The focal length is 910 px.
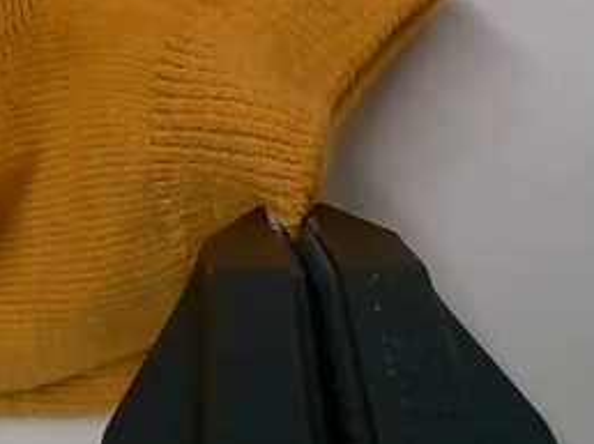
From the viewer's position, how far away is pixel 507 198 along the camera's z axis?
4.77 inches

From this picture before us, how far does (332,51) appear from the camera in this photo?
0.109 meters

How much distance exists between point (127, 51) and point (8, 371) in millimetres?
43

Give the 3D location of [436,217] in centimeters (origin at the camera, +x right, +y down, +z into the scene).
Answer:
(1.8, -0.1, 12.0)

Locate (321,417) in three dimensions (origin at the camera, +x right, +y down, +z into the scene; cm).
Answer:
(0.2, 1.4, 6.7)

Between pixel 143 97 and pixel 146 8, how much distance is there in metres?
0.017

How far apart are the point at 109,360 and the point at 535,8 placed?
0.075 m

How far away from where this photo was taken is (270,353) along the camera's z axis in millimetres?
67

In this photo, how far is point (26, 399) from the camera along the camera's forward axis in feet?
0.387

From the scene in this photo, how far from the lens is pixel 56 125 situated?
112 mm

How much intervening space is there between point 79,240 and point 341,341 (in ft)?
0.155

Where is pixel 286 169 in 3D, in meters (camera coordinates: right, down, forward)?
(-0.001, -0.006, 0.095)

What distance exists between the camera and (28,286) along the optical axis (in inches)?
4.29

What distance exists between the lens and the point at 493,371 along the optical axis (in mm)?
69

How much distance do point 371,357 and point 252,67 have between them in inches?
1.83

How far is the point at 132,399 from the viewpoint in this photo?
0.068 meters

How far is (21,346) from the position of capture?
0.364ft
